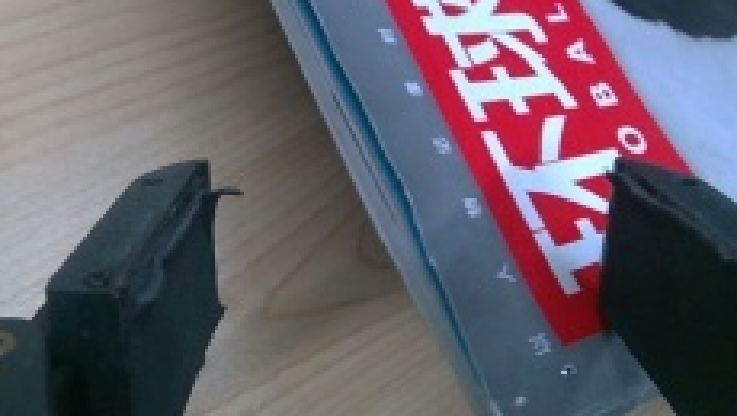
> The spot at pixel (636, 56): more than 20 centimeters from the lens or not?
no
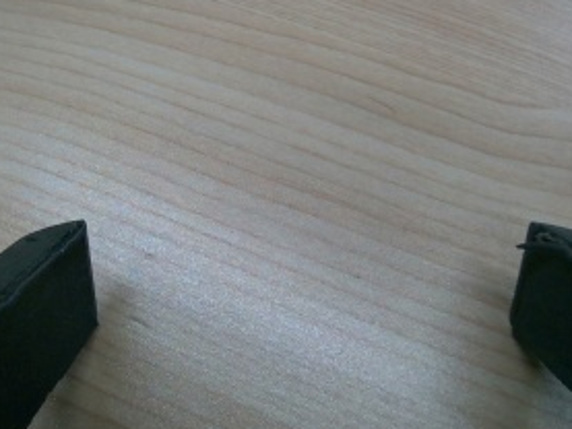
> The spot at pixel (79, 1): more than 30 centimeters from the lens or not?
no
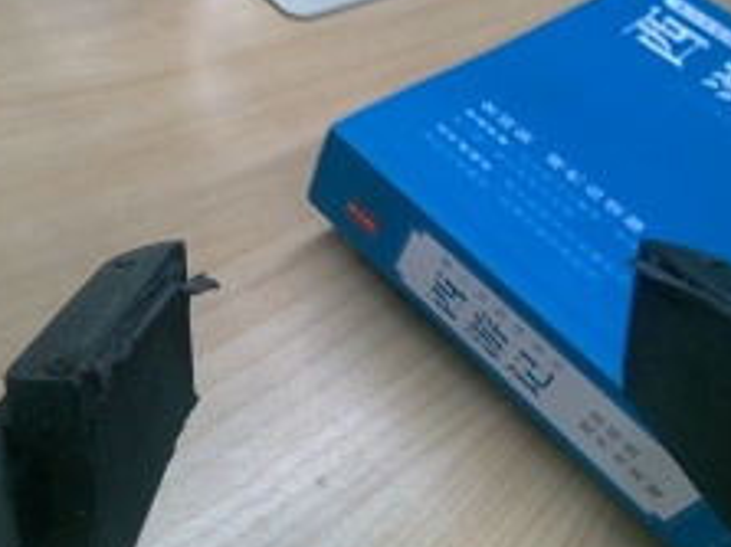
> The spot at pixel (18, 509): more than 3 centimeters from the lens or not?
yes
